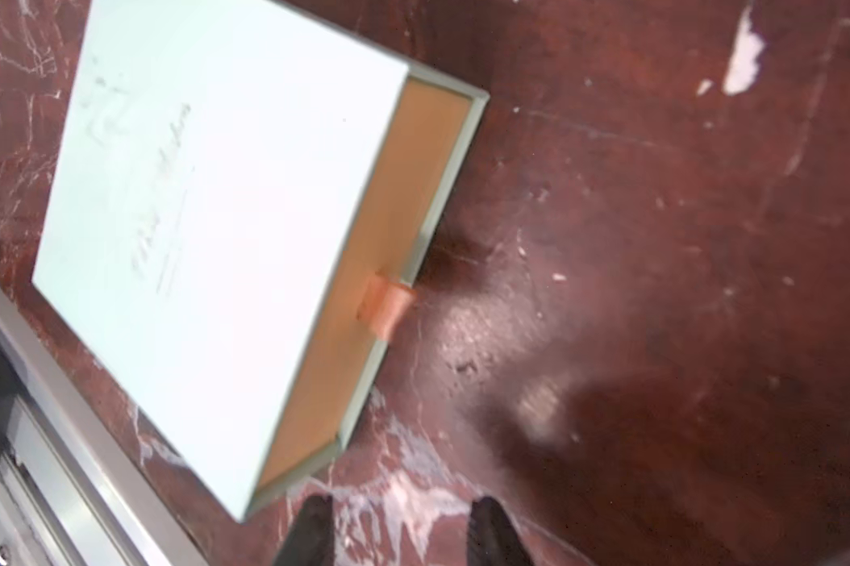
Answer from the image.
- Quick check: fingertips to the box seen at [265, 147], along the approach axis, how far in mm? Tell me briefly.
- The box seen at [265, 147]: 35 millimeters.
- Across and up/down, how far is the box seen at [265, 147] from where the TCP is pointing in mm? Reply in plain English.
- 26 millimeters left and 51 millimeters up to line up with the box seen at [265, 147].
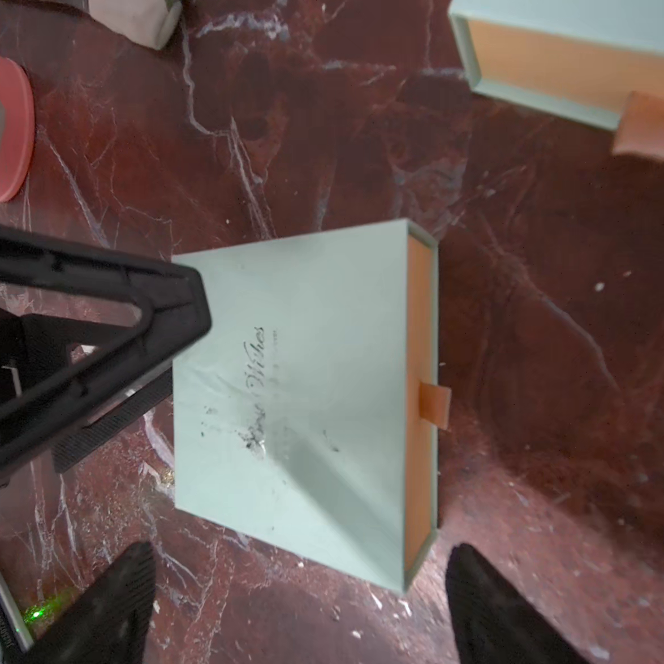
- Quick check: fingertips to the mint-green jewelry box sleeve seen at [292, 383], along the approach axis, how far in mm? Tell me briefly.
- The mint-green jewelry box sleeve seen at [292, 383]: 36 millimeters.
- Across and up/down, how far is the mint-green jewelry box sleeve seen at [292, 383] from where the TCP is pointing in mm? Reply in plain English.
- 2 millimeters left and 25 millimeters up to line up with the mint-green jewelry box sleeve seen at [292, 383].
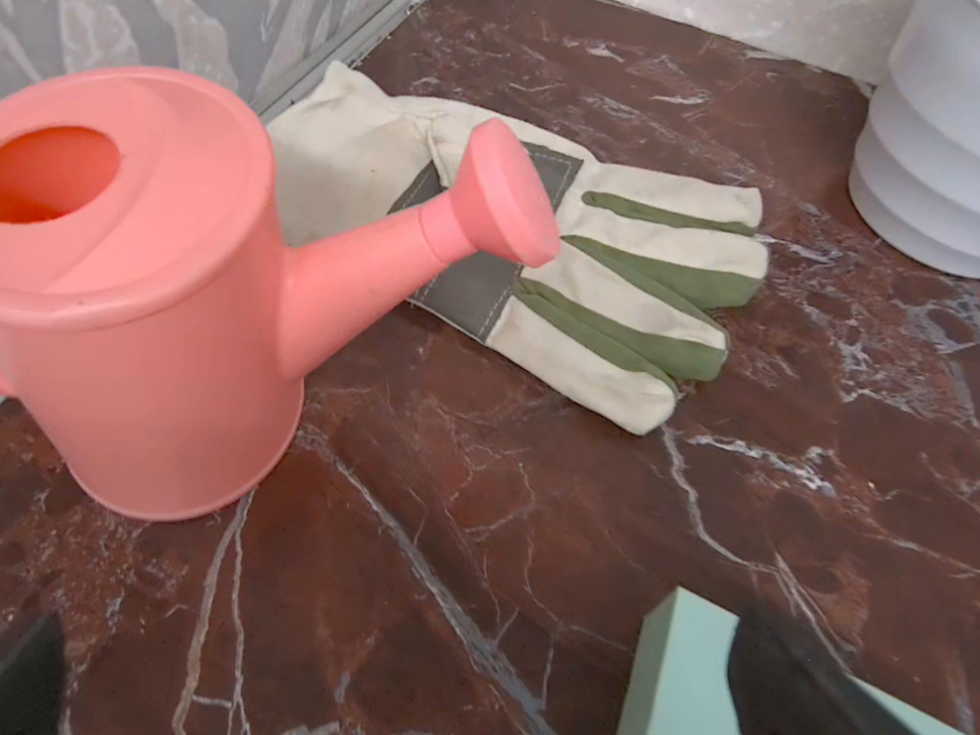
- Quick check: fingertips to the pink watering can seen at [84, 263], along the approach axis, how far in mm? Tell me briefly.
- The pink watering can: 85 millimeters.
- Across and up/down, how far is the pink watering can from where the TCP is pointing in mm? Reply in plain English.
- 76 millimeters left and 15 millimeters up to line up with the pink watering can.
